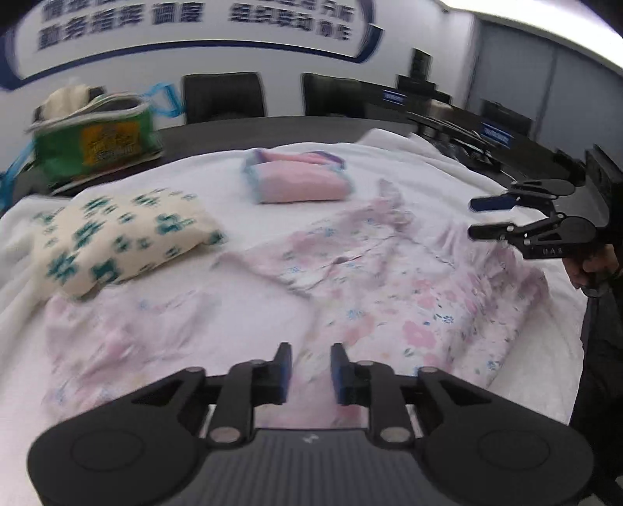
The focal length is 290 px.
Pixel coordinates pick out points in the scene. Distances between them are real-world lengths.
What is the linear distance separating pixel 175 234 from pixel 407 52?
3986mm

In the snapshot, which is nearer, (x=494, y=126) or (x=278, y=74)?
(x=494, y=126)

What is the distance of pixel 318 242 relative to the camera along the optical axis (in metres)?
0.327

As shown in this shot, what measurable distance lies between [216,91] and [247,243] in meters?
1.495

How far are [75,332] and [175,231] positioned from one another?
5.49 inches

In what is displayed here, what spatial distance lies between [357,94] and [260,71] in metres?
1.112

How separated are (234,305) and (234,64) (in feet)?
8.617

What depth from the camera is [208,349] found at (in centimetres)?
20.9

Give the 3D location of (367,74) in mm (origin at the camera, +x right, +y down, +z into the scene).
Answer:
(609, -2378, 2702)

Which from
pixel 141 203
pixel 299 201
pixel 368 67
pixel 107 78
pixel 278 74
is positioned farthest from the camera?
pixel 368 67

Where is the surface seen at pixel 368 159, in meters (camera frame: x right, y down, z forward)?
(0.125, -0.282, 0.628)

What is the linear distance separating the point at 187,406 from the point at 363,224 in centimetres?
31.4

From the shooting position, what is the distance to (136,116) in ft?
1.428

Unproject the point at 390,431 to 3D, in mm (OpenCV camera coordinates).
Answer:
(18, 35, 60)

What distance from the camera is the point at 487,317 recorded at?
9.59 inches

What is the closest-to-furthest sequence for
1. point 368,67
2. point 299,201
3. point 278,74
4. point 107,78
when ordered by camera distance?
point 299,201
point 107,78
point 278,74
point 368,67

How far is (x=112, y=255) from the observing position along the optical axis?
0.225m

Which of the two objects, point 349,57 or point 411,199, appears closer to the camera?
point 411,199

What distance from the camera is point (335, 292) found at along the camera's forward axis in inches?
10.56

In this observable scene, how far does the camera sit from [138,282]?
248 mm

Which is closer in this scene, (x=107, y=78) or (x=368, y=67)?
(x=107, y=78)

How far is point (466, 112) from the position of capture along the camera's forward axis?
1.958m

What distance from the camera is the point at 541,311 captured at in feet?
0.967
